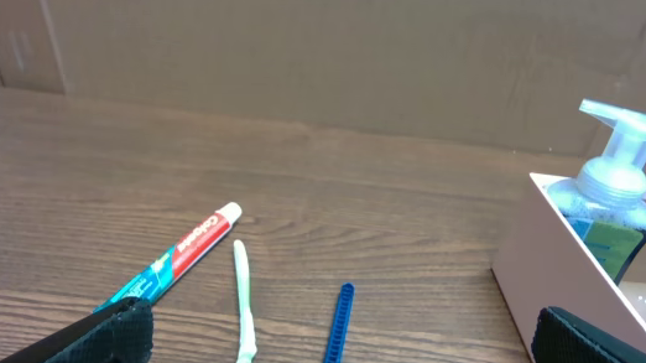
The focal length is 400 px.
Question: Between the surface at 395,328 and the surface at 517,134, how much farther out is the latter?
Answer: 11.8 in.

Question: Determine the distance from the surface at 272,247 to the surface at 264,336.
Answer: 3.9 in.

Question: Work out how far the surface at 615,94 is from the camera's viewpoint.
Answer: 21.9 in.

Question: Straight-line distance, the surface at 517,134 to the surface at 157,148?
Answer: 20.3 in.

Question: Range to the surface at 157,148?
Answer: 20.3 in.

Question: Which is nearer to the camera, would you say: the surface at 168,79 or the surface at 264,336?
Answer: The surface at 264,336.

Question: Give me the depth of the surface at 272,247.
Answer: 14.6 in.

